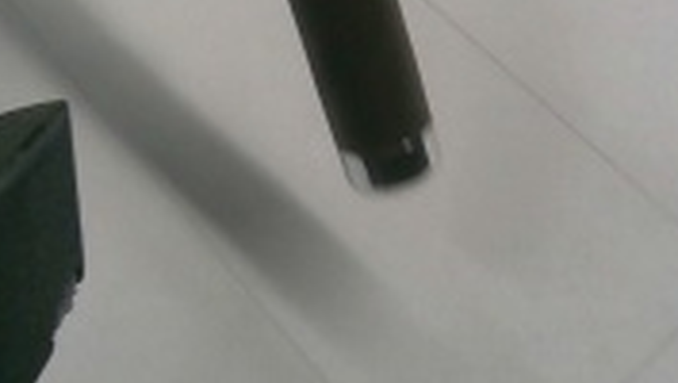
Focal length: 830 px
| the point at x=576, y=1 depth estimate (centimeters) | 24 |
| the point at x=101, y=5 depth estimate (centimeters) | 23 |
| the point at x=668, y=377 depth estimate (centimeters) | 19 |
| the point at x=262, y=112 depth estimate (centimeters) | 21 |
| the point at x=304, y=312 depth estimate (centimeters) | 19 |
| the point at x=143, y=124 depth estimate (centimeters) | 21 |
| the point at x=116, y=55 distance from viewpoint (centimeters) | 22 |
